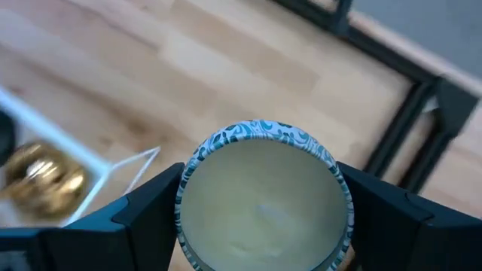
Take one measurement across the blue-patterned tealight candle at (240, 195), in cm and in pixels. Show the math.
Physical span ≈ 5.8 cm
Edge pixels: (176, 195), (350, 195)
Apparent span = 350 - 176 = 174 px
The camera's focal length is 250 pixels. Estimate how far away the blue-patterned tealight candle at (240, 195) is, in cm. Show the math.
Depth = focal length × physical span / apparent span = 250 × 5.8 / 174 = 8.3 cm
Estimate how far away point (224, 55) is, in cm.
33.5
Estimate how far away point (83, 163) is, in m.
0.191
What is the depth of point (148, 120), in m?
0.341
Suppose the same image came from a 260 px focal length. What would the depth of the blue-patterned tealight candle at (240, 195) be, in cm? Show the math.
Depth = focal length × physical span / apparent span = 260 × 5.8 / 174 = 8.7 cm
